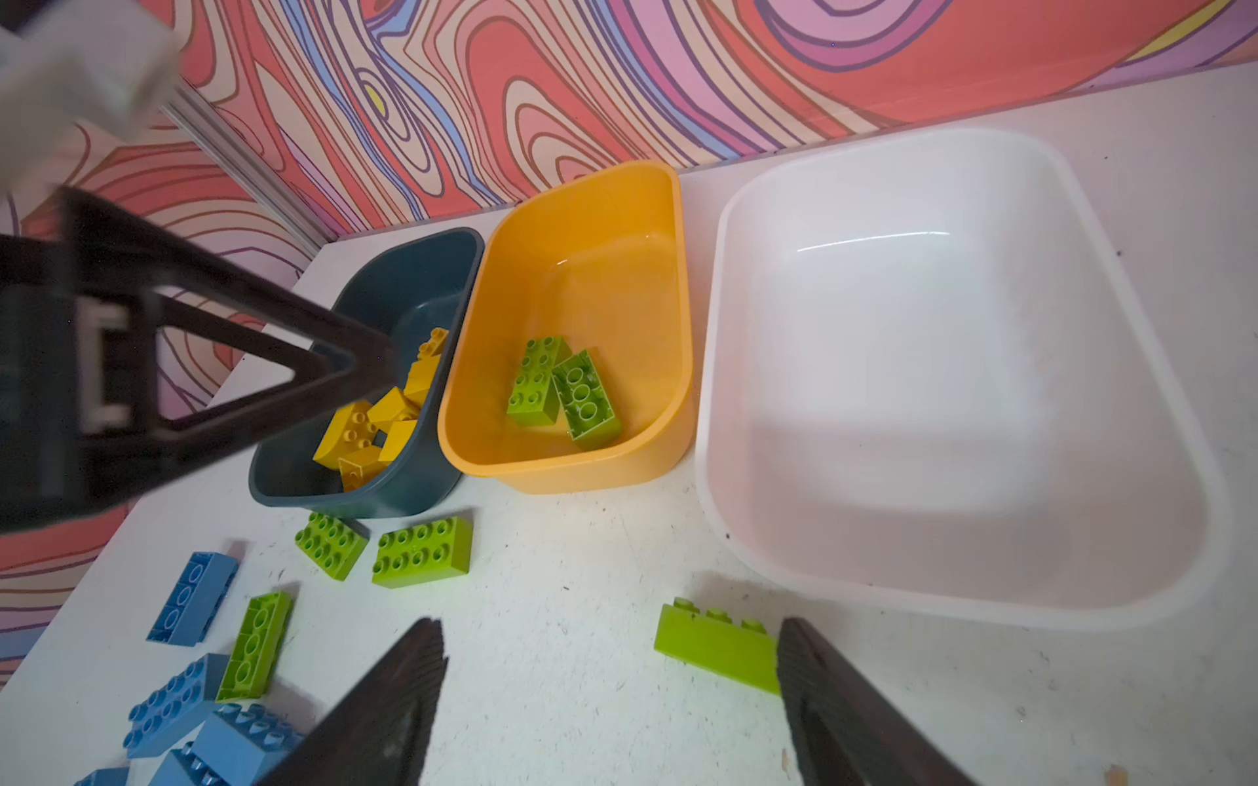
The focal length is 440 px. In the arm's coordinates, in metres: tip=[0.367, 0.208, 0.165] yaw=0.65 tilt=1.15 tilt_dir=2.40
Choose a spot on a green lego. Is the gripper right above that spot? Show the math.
Green lego: at (701, 640)
Where the gripper would land: (718, 700)
Gap right in the picture: about 0.000 m
Gap up in the picture: about 0.019 m
Picture right, in the arm's axes = (cos(yaw), sin(yaw)) = (cos(0.65), sin(0.65)) = (0.796, 0.605)
Picture up, in the arm's axes = (-sin(yaw), cos(yaw)) = (-0.605, 0.796)
Move = gap right * picture right + gap up * picture up = 0.000 * (0.796, 0.605) + 0.019 * (-0.605, 0.796) = (-0.011, 0.015) m
Target = tip + move = (0.367, 0.208) + (-0.011, 0.015) = (0.356, 0.223) m
Length of the move = sqrt((-0.011)^2 + 0.015^2) = 0.019 m
Lined up (within 0.02 m)? 0.019 < 0.02, so yes
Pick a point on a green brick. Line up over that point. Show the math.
Green brick: at (534, 405)
Where the gripper would land: (718, 700)
Gap right in the picture: about -0.098 m
Gap up in the picture: about 0.166 m
Picture right, in the arm's axes = (cos(yaw), sin(yaw)) = (cos(0.65), sin(0.65)) = (0.796, 0.605)
Picture up, in the arm's axes = (-sin(yaw), cos(yaw)) = (-0.605, 0.796)
Move = gap right * picture right + gap up * picture up = -0.098 * (0.796, 0.605) + 0.166 * (-0.605, 0.796) = (-0.178, 0.073) m
Target = tip + move = (0.367, 0.208) + (-0.178, 0.073) = (0.189, 0.281) m
Length of the move = sqrt((-0.178)^2 + 0.073^2) = 0.192 m
Lined up before moving (within 0.02 m)? 0.192 >= 0.02, so no
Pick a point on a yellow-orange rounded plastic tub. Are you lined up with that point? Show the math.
Yellow-orange rounded plastic tub: at (583, 268)
Where the gripper would land: (718, 700)
Gap right in the picture: about -0.071 m
Gap up in the picture: about 0.314 m
Picture right, in the arm's axes = (cos(yaw), sin(yaw)) = (cos(0.65), sin(0.65)) = (0.796, 0.605)
Picture up, in the arm's axes = (-sin(yaw), cos(yaw)) = (-0.605, 0.796)
Move = gap right * picture right + gap up * picture up = -0.071 * (0.796, 0.605) + 0.314 * (-0.605, 0.796) = (-0.246, 0.207) m
Target = tip + move = (0.367, 0.208) + (-0.246, 0.207) = (0.121, 0.415) m
Length of the move = sqrt((-0.246)^2 + 0.207^2) = 0.322 m
Lined up (within 0.02 m)? 0.322 >= 0.02, so no
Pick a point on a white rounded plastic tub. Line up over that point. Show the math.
White rounded plastic tub: at (954, 454)
Where the gripper would land: (718, 700)
Gap right in the picture: about 0.133 m
Gap up in the picture: about 0.092 m
Picture right, in the arm's axes = (cos(yaw), sin(yaw)) = (cos(0.65), sin(0.65)) = (0.796, 0.605)
Picture up, in the arm's axes = (-sin(yaw), cos(yaw)) = (-0.605, 0.796)
Move = gap right * picture right + gap up * picture up = 0.133 * (0.796, 0.605) + 0.092 * (-0.605, 0.796) = (0.050, 0.154) m
Target = tip + move = (0.367, 0.208) + (0.050, 0.154) = (0.417, 0.362) m
Length of the move = sqrt(0.050^2 + 0.154^2) = 0.162 m
Lined up before moving (within 0.02 m)? 0.162 >= 0.02, so no
